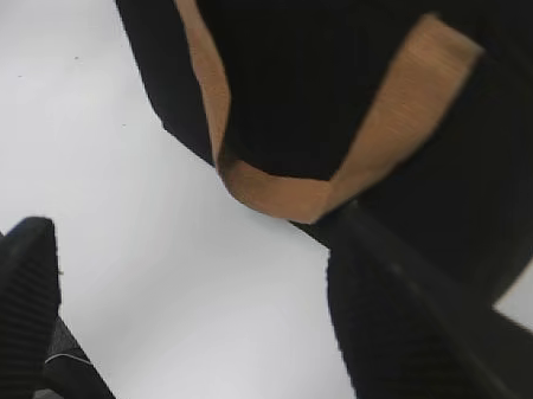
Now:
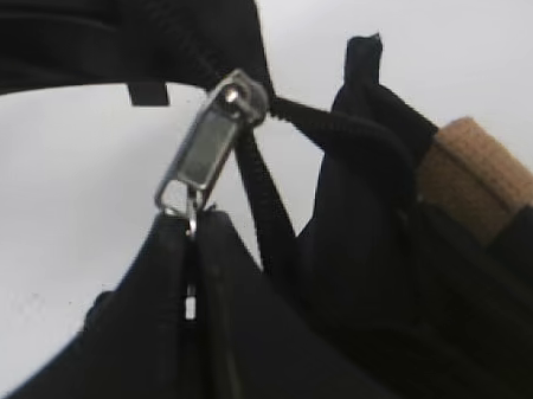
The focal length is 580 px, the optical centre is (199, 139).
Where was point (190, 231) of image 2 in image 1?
on the gripper
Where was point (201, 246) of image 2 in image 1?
on the gripper
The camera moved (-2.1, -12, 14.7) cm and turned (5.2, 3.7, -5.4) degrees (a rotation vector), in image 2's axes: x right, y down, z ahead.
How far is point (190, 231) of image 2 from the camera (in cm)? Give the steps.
Same point in image 1: it moves with the camera, so can't triangulate
Estimated depth ≈ 10.7 cm
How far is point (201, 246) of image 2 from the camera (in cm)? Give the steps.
Same point in image 1: it moves with the camera, so can't triangulate
Estimated depth ≈ 10.2 cm
